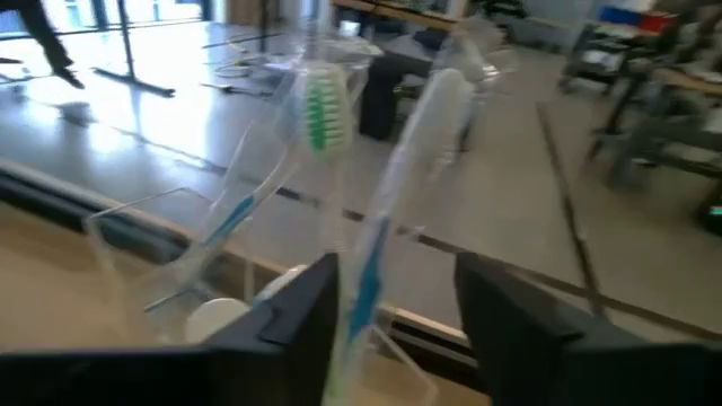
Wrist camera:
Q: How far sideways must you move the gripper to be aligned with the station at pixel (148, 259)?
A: Left by 0.173 m
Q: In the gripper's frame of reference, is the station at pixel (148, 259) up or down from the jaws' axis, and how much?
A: Down by 0.078 m
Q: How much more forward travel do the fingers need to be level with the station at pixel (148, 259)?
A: 0.139 m
